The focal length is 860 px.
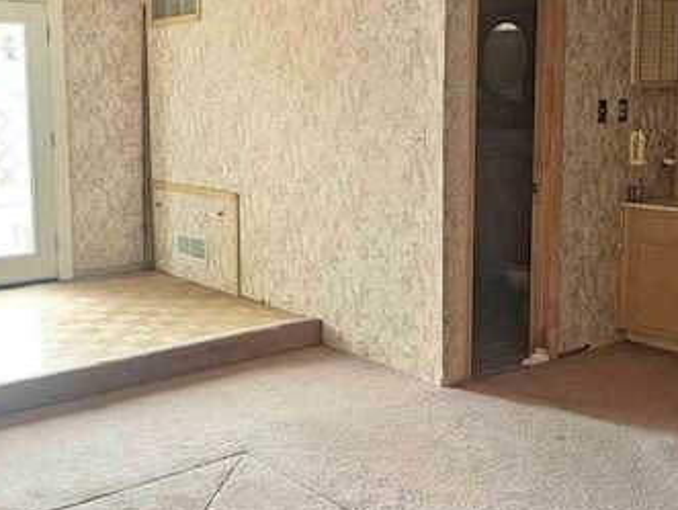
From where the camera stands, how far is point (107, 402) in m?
3.99

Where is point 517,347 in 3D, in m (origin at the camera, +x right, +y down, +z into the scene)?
(1.00, 0.52, 5.02)

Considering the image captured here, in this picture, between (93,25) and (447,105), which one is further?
(93,25)

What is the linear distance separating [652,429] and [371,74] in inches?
83.2

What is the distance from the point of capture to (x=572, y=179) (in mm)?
4688

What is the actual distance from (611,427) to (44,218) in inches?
159

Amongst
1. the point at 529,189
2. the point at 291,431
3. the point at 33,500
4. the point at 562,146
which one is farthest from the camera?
the point at 529,189

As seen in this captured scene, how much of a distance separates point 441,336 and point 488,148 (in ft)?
5.97

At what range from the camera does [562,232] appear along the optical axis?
15.4ft

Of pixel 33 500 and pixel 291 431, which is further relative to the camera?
pixel 291 431

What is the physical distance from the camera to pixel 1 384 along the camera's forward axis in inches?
149

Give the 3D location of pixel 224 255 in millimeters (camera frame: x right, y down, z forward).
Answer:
(-770, -2, 5705)

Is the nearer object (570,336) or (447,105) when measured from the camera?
(447,105)

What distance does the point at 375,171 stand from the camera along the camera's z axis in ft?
14.7

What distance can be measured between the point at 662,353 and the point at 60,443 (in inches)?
128

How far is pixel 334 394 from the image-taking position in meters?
4.14

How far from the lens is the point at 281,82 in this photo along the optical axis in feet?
16.5

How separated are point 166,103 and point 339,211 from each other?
206 centimetres

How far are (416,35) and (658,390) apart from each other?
2.07 metres

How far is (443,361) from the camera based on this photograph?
4260mm

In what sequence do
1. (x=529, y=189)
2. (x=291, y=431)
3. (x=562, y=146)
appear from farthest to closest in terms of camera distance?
(x=529, y=189) > (x=562, y=146) > (x=291, y=431)

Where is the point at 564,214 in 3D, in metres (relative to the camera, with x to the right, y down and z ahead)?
(1.19, -0.22, 4.68)

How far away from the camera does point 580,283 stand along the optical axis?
484 cm
